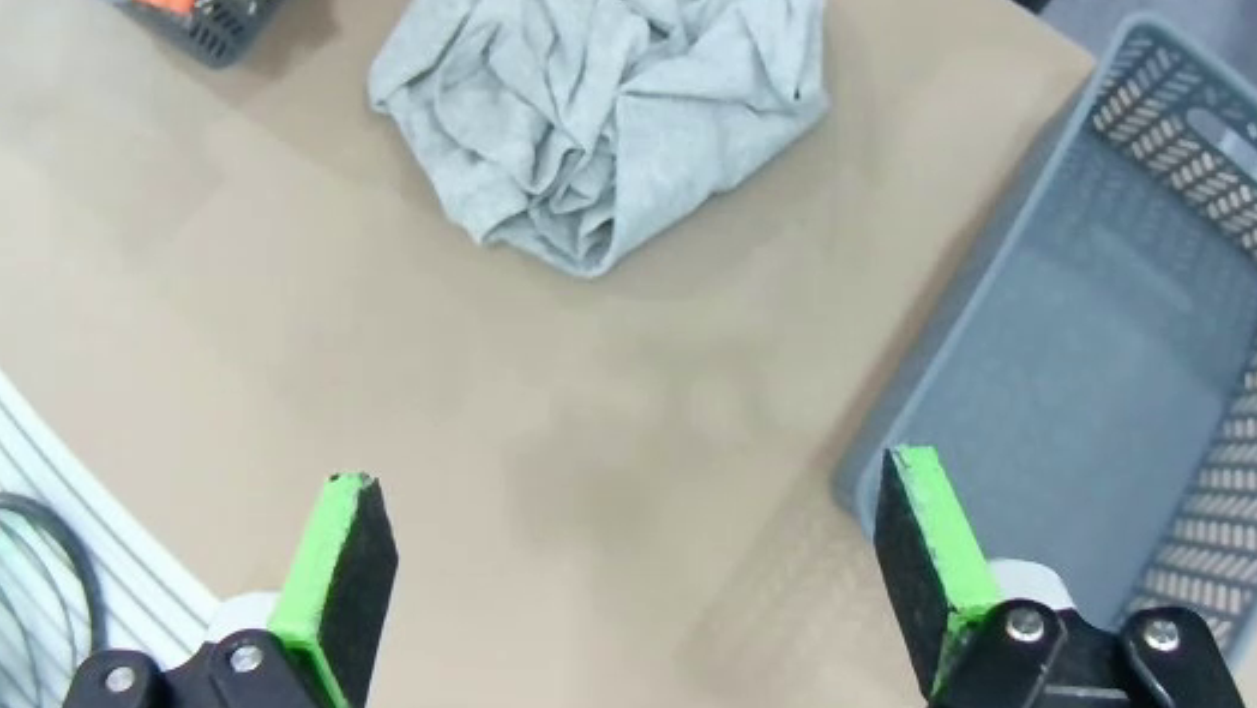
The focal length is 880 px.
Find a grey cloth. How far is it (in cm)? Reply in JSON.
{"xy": [576, 99], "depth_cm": 46.7}
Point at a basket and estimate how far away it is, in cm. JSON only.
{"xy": [1131, 375], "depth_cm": 48.0}
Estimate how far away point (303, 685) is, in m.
0.09
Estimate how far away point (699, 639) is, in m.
0.45
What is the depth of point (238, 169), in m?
0.51
